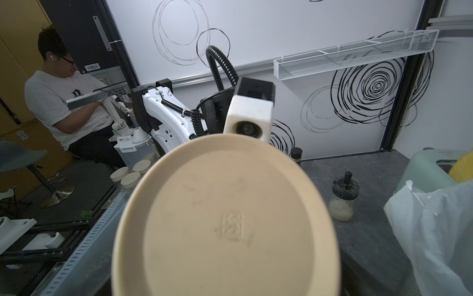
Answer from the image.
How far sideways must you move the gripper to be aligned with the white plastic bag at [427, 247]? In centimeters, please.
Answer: right 18.8
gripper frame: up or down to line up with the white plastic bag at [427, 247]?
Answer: down
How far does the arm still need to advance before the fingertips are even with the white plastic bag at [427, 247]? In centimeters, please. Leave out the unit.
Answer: 4.1
